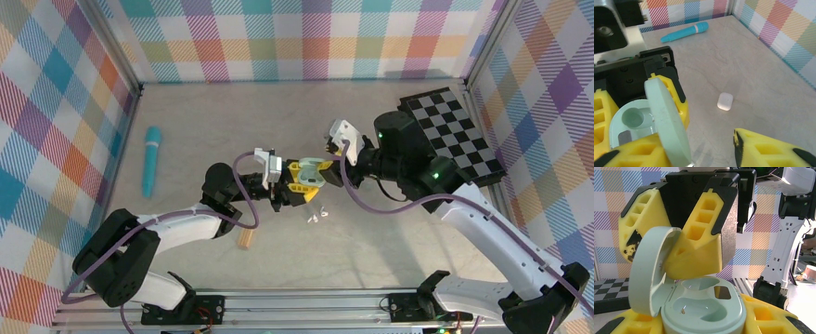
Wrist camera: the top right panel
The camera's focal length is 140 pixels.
Q1. can u tell if the lid at column 667, row 118 is left or right of gripper
A1. left

Q2. up or down in the picture so the gripper points at the lid at column 667, row 118
A2. up

Q3. Could you estimate how far the lid at column 667, row 118 is from the camera, in inches?
A3. 2.5

